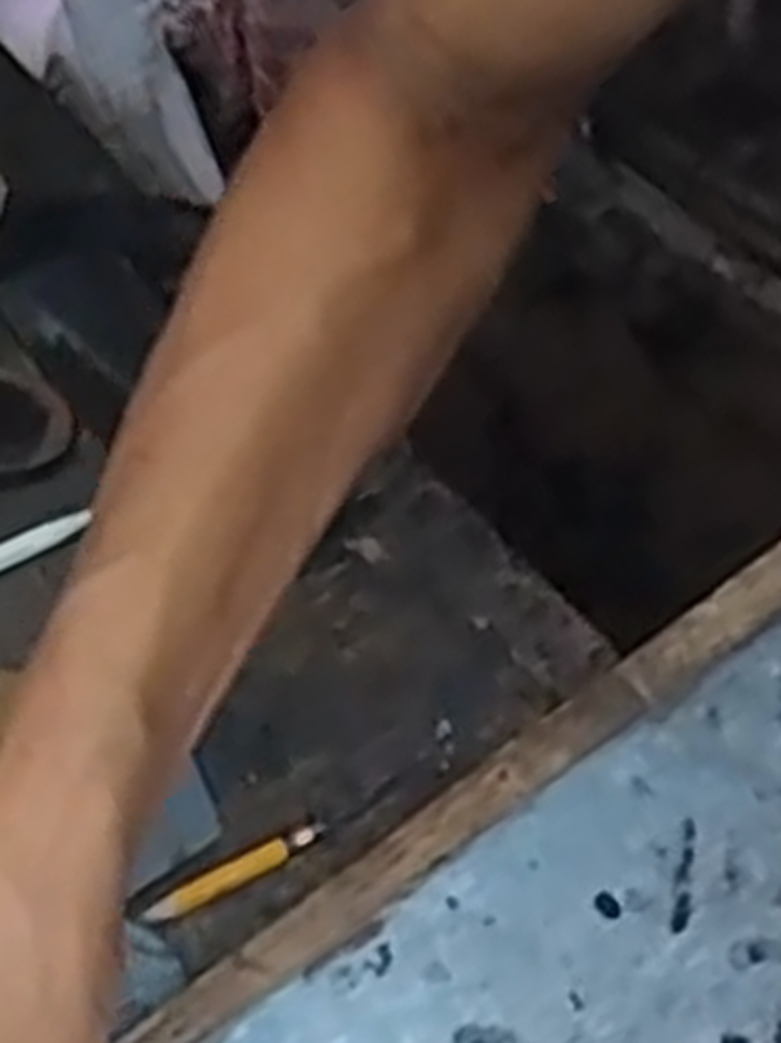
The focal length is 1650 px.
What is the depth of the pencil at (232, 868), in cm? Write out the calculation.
Edge pixels: (141, 919), (325, 828)
Physical size across the line of sight ~ 6.3 cm
Size in the image = sqrt((325 - 141)**2 + (919 - 828)**2) = 205 px
Distance from the camera = focal length * physical size / size in the image = 1650 * 6.3 / 205 = 50.7 cm
